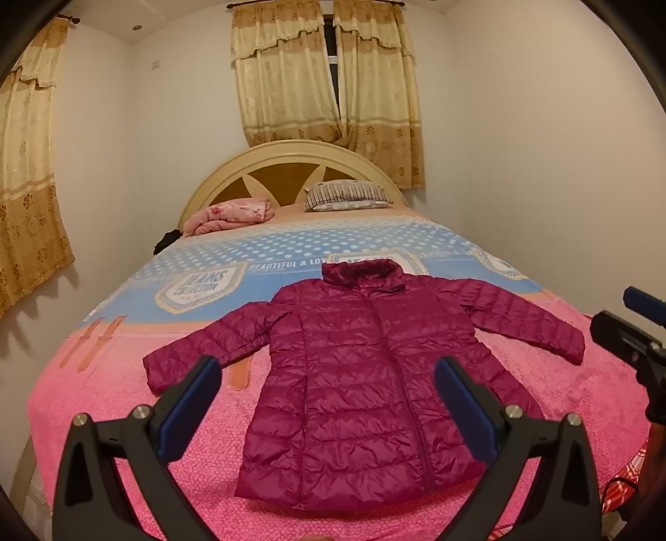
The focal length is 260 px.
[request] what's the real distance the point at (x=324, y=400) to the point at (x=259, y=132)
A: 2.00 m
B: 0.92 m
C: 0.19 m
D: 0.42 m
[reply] A
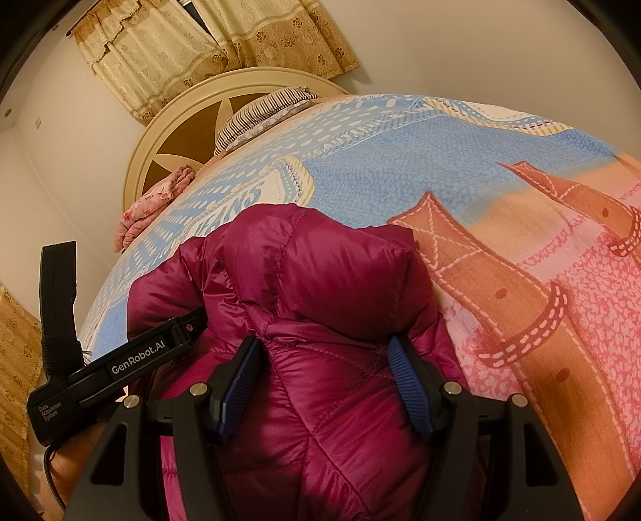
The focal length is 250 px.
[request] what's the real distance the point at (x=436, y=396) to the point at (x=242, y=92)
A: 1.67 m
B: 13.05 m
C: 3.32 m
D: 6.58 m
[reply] A
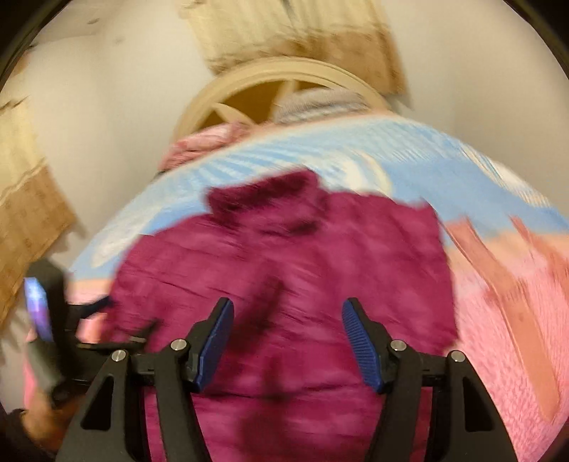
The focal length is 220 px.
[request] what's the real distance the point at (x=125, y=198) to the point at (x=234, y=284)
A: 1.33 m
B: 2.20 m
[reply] B
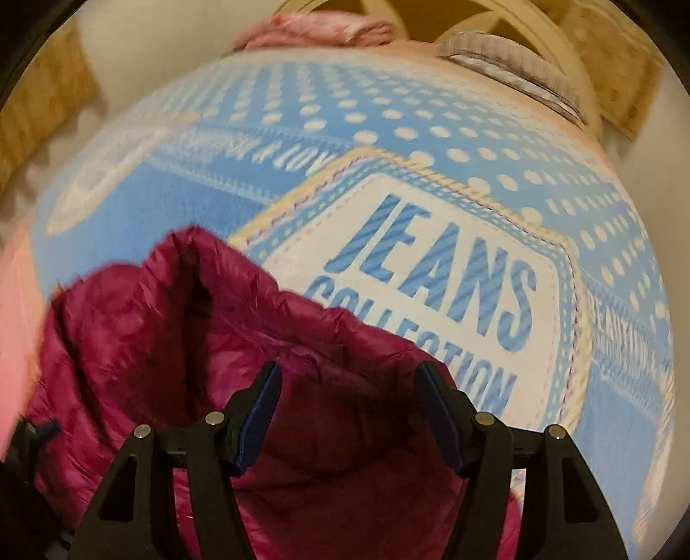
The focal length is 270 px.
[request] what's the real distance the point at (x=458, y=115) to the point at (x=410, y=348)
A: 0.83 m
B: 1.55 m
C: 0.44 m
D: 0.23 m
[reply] C
